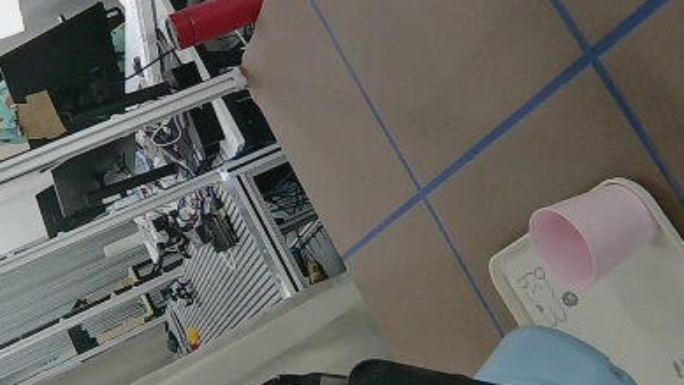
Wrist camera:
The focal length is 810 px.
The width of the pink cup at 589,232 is 64 mm.
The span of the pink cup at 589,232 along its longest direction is 98 mm.
